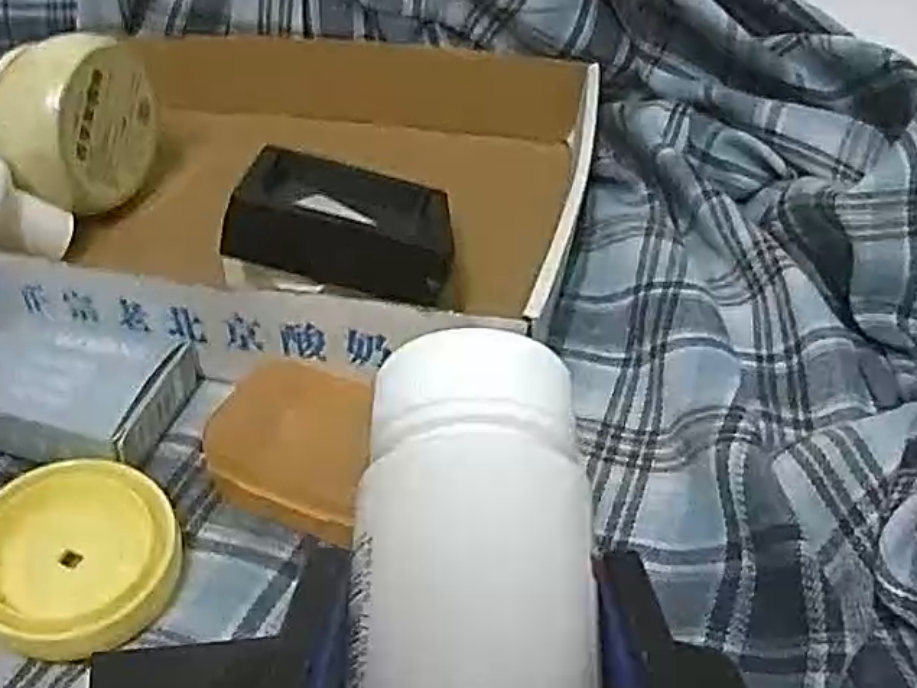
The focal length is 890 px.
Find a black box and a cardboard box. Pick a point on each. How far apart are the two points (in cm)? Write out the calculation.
Black box: pixel (340, 230), depth: about 25.7 cm
Cardboard box: pixel (236, 321), depth: about 24.5 cm
Gap across the image: about 3.9 cm
Depth gap = 25.7 - 24.5 = 1.2 cm
Distance = sqrt(gap across the image^2 + depth gap^2) = sqrt(3.9^2 + 1.2^2) = 4.1 cm
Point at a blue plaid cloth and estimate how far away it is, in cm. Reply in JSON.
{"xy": [828, 307], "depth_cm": 27.9}
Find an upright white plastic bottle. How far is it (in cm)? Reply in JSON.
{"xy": [474, 552], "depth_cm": 10.4}
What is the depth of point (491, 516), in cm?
10.6
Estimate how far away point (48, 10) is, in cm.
42.3
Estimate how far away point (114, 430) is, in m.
0.22
